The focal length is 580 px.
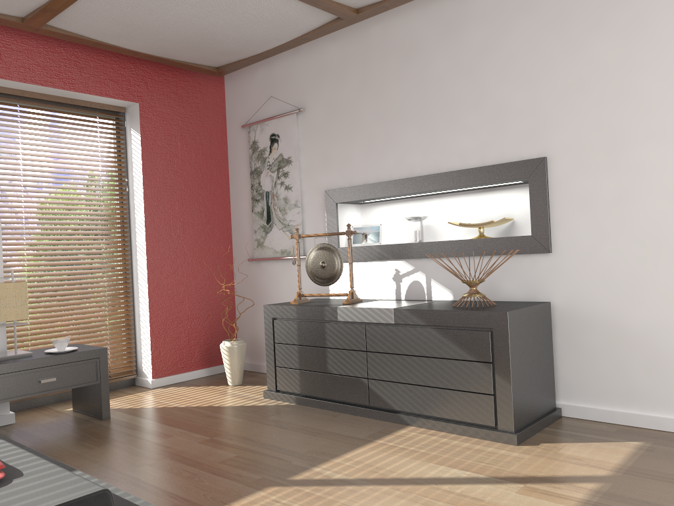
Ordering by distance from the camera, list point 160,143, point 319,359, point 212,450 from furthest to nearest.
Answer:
point 160,143, point 319,359, point 212,450

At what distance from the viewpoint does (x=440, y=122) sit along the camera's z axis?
353 centimetres

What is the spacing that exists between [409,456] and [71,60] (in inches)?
132

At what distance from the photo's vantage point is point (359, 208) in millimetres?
4281

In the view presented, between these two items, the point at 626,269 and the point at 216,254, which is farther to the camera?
the point at 216,254

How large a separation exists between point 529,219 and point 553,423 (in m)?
1.17

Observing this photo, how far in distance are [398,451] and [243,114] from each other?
3104 millimetres

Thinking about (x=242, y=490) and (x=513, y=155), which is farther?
(x=513, y=155)

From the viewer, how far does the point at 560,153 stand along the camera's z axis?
120 inches

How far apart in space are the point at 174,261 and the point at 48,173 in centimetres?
106

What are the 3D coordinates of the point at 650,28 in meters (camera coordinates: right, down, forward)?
(1.48, -1.06, 2.76)

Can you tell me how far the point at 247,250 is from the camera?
4.78m

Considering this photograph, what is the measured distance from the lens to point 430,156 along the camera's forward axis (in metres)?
3.58

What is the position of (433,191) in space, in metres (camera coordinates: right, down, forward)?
(0.60, -0.38, 3.61)

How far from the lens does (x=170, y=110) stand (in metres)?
4.50

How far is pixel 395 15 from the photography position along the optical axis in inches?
147

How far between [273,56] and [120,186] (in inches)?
59.8

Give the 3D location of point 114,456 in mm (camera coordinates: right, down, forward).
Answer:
(-1060, 969, 2786)

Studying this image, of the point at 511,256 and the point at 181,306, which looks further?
the point at 181,306

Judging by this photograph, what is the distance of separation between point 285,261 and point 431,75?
1.76m

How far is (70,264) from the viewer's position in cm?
405

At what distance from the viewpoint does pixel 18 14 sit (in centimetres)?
339

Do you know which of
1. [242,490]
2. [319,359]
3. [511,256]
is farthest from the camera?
[319,359]
